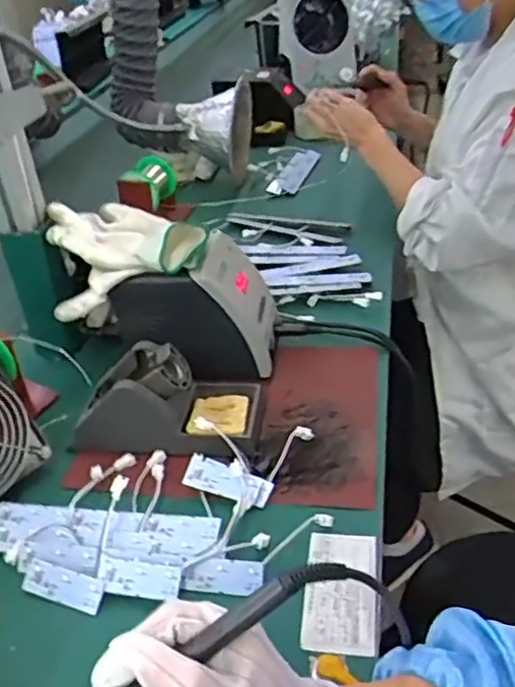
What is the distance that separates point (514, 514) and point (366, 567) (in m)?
0.900

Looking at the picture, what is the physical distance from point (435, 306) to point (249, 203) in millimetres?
324

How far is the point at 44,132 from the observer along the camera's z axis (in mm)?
1321

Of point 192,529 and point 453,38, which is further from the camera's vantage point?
point 453,38

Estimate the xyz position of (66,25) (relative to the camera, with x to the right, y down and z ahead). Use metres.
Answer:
(-0.589, -0.975, 2.045)

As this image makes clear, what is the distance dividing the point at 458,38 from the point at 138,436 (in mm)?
779

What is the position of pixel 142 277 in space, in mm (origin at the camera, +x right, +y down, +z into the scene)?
(-111, -63, 632)

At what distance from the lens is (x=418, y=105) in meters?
1.185

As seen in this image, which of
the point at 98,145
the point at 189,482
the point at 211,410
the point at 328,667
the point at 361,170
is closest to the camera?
the point at 328,667

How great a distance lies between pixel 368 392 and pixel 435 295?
1.262 feet

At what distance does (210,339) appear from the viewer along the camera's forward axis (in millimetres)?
674

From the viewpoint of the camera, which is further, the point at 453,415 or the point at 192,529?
the point at 453,415

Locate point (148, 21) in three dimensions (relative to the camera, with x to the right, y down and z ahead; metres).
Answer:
(-0.178, -0.523, 1.090)

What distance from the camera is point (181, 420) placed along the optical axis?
1.947 ft

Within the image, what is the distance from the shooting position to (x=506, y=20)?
97.5cm

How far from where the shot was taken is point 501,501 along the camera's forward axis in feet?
4.261

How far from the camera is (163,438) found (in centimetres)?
59.4

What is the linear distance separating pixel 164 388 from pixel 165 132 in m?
0.644

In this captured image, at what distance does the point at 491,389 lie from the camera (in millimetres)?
1003

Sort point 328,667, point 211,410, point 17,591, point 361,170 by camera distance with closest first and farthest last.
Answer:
point 328,667 < point 17,591 < point 211,410 < point 361,170

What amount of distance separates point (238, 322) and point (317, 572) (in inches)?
14.10

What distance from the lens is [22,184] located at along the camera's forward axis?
0.657m

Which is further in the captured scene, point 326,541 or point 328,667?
point 326,541
